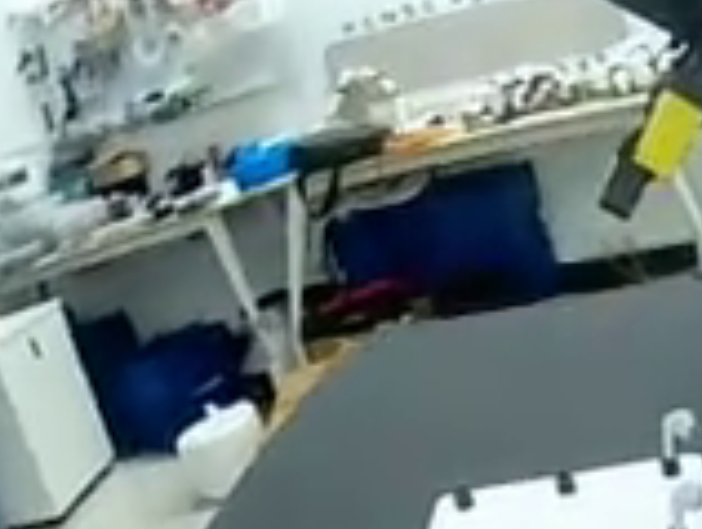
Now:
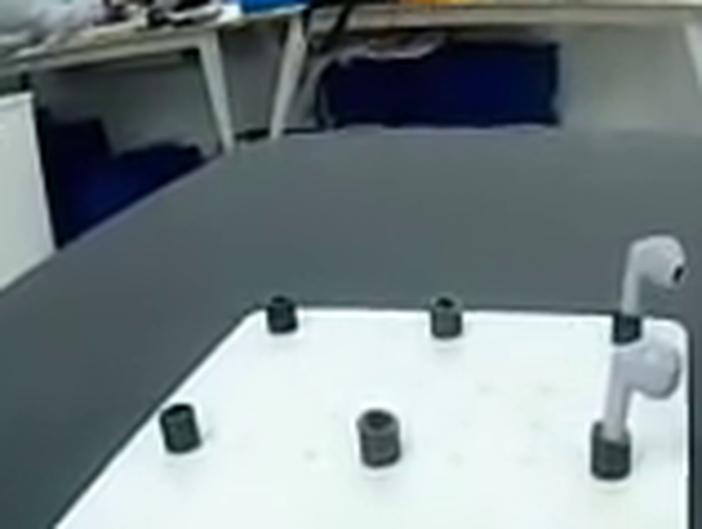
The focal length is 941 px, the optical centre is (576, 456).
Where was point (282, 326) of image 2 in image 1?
[465, 504]
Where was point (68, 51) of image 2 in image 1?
[83, 253]
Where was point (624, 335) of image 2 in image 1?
[670, 472]
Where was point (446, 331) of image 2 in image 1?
[566, 490]
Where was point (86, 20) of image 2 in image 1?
[92, 221]
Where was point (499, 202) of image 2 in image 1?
[559, 379]
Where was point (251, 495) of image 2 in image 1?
out of view
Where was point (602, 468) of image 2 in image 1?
out of view
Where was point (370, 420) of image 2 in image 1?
out of view
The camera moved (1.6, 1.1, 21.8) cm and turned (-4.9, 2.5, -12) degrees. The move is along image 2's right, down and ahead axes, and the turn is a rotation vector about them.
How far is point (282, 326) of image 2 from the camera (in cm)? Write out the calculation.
Match in image 1: (465, 504)
Lens distortion: too large to triangulate
Estimated depth: about 31.5 cm
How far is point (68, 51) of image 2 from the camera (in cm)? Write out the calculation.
Match in image 1: (83, 253)
Lens distortion: too large to triangulate
Estimated depth: about 243.1 cm
